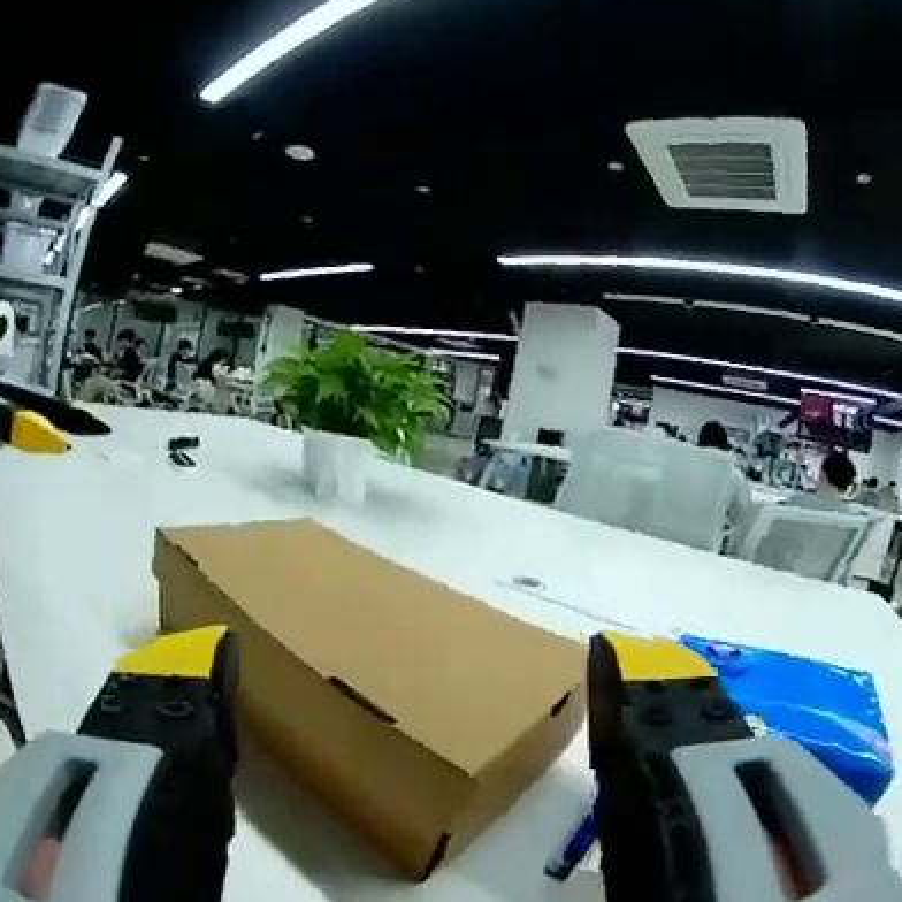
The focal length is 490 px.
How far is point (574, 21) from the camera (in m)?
1.48
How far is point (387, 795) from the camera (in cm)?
17.0
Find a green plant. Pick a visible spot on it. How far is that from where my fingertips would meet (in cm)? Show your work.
Where the fingertips would meet: at (437, 616), depth ~ 12.8 cm
Green plant: at (350, 387), depth ~ 88.9 cm
Forward = object depth - fingertip depth = 88.9 - 12.8 = 76.1 cm
Right of the fingertips ~ -9.7 cm
Down from the fingertips ~ -11.2 cm
Distance = sqrt(forward**2 + right**2 + down**2) = sqrt(76.1**2 + (-9.7)**2 + (-11.2)**2) = 77.5 cm
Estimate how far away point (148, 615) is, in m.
0.36
